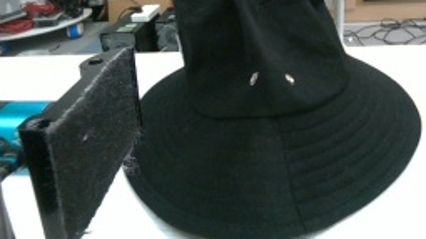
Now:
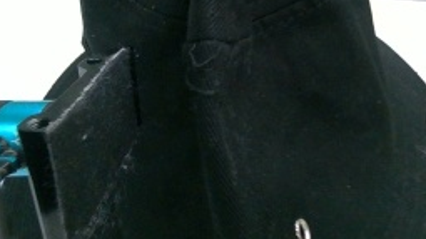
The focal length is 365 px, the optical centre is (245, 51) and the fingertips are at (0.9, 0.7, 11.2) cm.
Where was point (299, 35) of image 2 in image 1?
[283, 10]
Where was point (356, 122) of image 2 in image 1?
[319, 52]
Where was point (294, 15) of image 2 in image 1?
[278, 1]
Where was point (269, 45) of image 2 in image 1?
[268, 15]
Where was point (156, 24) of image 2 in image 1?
[216, 5]
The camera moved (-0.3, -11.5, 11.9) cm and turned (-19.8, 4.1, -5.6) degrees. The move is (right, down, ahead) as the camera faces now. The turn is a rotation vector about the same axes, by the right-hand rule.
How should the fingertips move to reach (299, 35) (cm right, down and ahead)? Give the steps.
Match in image 1: (283, 10)
Lens distortion: small
Corrected for the turn = (283, 10) rotated by (19.8, -4.1, 5.6) degrees = (270, -125)
Shift in y = -125 - 35 = -160 px
Pixels from centre = -125 - 51 = -176 px
Depth = (focal length * move down - pixels from centre * move ahead) / shift = (365 * (-11.5) - (-176) * 11.9) / (-160) = (-4197.5 - (-2094.4)) / (-160) = -2103.1 / (-160) = 13.1 cm
Right of the camera = (x - centre x) * depth / focal length = (299 - 245) * 13.1 / 365 = 1.9 cm
Down from the camera = (y - centre y) * depth / focal length = (35 - 51) * 13.1 / 365 = -0.6 cm
From the fingertips = (right, down, depth) - fingertips = (1.9, -0.6, 13.1) - (0.9, 0.7, 11.2) = (1.0, -1.3, 1.9) cm
Would closing now pinch that exact spot? no
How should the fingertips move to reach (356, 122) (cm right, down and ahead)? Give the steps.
Match in image 1: (319, 52)
Lens distortion: small
Corrected for the turn = (319, 52) rotated by (19.8, -4.1, 5.6) degrees = (301, -72)
Shift in y = -72 - 122 = -194 px
Pixels from centre = -72 - 51 = -123 px
Depth = (focal length * move down - pixels from centre * move ahead) / shift = (365 * (-11.5) - (-123) * 11.9) / (-194) = (-4197.5 - (-1463.7)) / (-194) = -2733.8 / (-194) = 14.1 cm
Right of the camera = (x - centre x) * depth / focal length = (356 - 245) * 14.1 / 365 = 4.3 cm
Down from the camera = (y - centre y) * depth / focal length = (122 - 51) * 14.1 / 365 = 2.7 cm
From the fingertips = (right, down, depth) - fingertips = (4.3, 2.7, 14.1) - (0.9, 0.7, 11.2) = (3.4, 2.0, 2.9) cm
Would closing now pinch that exact spot? no
